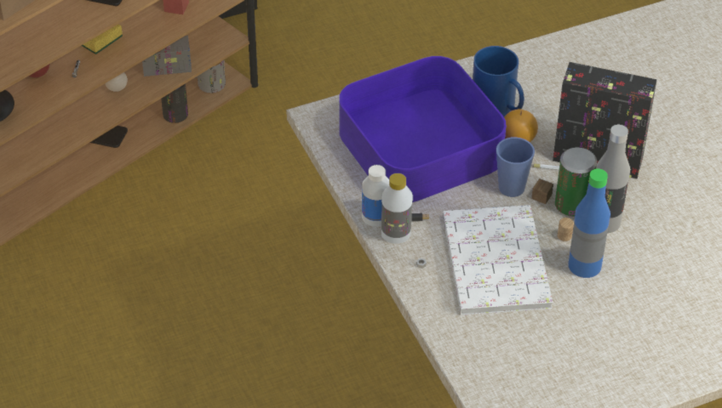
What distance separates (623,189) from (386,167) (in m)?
0.43

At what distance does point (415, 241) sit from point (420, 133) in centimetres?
28.1

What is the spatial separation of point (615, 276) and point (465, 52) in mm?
1674

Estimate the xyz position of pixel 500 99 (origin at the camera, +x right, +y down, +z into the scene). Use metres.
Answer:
(0.269, -0.201, 3.254)

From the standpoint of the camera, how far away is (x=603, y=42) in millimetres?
3451

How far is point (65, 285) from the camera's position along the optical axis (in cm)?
399.3

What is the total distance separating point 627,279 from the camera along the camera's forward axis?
118.27 inches

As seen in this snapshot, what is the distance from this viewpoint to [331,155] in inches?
126.68

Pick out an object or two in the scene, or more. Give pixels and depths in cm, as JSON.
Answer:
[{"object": "cube", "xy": [542, 191], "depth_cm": 311.3}, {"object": "bottle", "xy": [373, 195], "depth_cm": 303.1}]

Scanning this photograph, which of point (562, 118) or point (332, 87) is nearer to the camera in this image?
point (562, 118)

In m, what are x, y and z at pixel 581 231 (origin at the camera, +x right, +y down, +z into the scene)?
(0.384, 0.048, 2.927)

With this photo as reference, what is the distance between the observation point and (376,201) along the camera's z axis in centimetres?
304.1

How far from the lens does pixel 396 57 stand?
4566 mm

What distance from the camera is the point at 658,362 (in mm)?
2874

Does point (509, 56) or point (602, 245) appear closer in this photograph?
point (602, 245)

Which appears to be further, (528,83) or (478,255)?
(528,83)

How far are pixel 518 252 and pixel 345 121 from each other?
431 millimetres

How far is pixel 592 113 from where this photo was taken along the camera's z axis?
10.154ft
